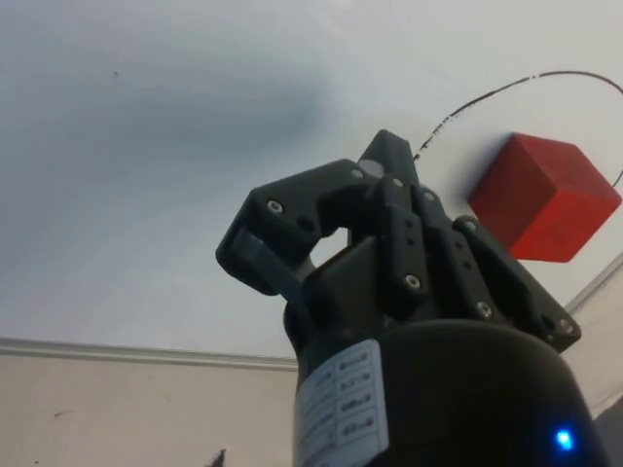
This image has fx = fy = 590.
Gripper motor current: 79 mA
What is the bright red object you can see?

A cube

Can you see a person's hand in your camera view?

No, there is no hand in view.

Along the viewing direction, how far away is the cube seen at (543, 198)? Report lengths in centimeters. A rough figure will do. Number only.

31

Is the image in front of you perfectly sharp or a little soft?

A little soft

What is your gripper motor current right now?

79 mA

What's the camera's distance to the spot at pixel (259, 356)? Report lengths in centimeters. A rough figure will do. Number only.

45

